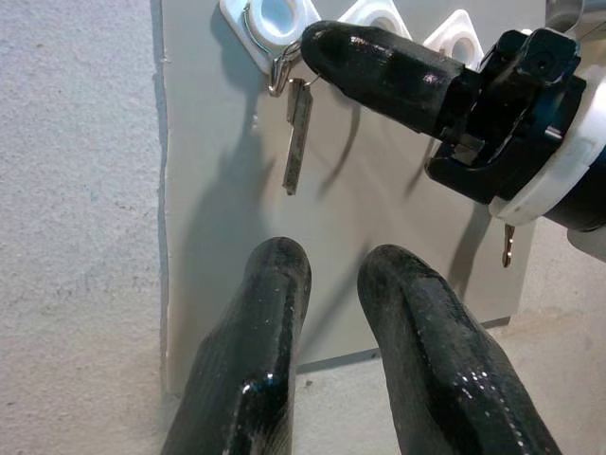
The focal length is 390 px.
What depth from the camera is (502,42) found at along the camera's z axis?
0.14m

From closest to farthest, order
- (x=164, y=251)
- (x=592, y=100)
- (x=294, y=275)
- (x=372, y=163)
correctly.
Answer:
(x=294, y=275) < (x=592, y=100) < (x=164, y=251) < (x=372, y=163)

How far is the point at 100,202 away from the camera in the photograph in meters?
0.18

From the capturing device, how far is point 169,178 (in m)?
0.19

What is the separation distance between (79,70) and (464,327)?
0.18m

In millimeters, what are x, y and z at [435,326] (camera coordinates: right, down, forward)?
(21, 17, 65)

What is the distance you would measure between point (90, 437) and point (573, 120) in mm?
261

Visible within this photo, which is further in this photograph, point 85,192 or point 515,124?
point 85,192

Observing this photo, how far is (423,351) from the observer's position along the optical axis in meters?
0.06

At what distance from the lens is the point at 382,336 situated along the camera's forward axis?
0.09 meters

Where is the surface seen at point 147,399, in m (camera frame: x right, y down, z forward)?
(-0.088, 0.095, 0.212)

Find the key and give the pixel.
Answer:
[297, 134]

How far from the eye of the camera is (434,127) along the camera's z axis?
155 mm

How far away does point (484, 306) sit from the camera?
33.3cm

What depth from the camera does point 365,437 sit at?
30.5 cm

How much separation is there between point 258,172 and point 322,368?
5.67 inches

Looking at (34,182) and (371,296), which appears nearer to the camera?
(371,296)

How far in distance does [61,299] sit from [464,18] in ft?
0.91
